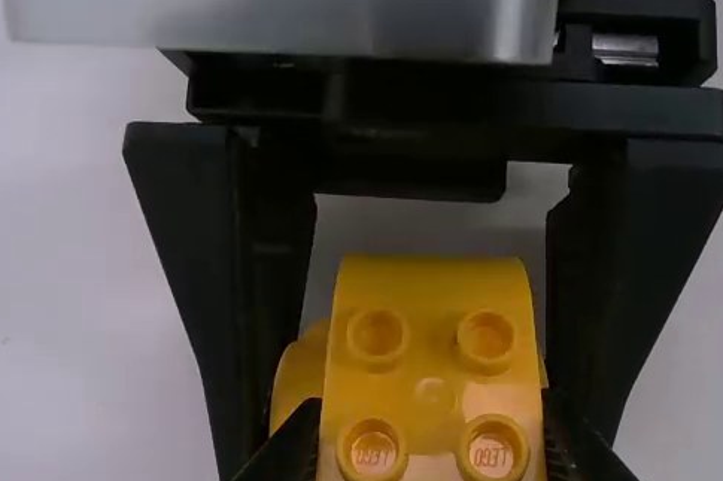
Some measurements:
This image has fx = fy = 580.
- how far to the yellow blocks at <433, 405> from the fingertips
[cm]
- approximately 1.1cm
